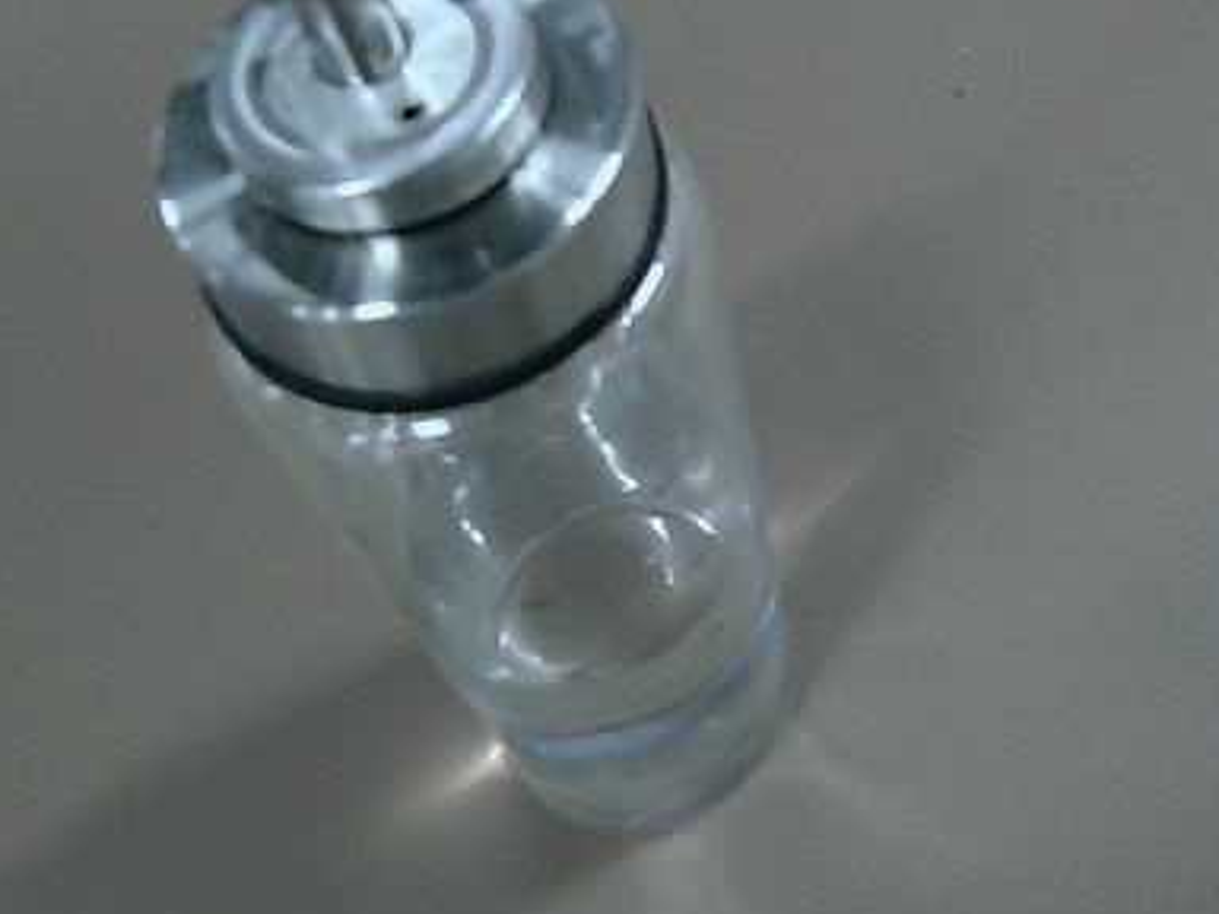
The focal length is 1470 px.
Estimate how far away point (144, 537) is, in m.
0.319
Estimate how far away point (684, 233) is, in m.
0.170
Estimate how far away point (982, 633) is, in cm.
29.2
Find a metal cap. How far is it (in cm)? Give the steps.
Location: (407, 239)
Opposite edges: (201, 278), (633, 79)
Apparent span = √((633 − 201)² + (278 − 79)²) = 476 px
True span ≈ 4.9 cm
Distance = focal length × true span / apparent span = 1470 × 4.9 / 476 = 15.1 cm
